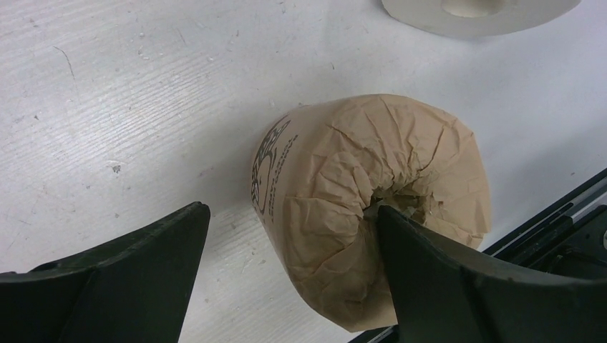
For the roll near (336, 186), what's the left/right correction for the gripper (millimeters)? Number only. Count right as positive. 18
